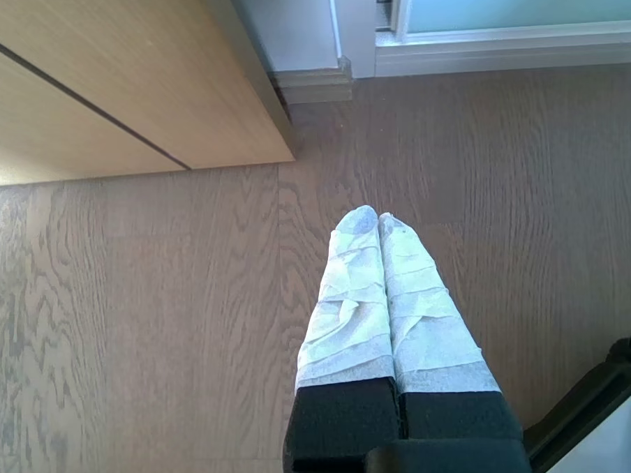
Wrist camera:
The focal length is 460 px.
Query: Let me know the depth of the point at column 445, row 150.
[A] 656 millimetres
[B] 440 millimetres
Result: [A] 656 millimetres
Query: The point at column 226, row 33 — depth?
[A] 1092 millimetres
[B] 611 millimetres
[C] 341 millimetres
Result: [C] 341 millimetres
Query: How far is the point at column 226, row 33 to the point at column 445, row 150?
[A] 105 millimetres
[B] 406 millimetres
[C] 207 millimetres
Result: [B] 406 millimetres
Query: Tell me if the point at column 561, row 336 is beyond 1400 millimetres from the camera.
[A] Yes
[B] No
Result: [B] No
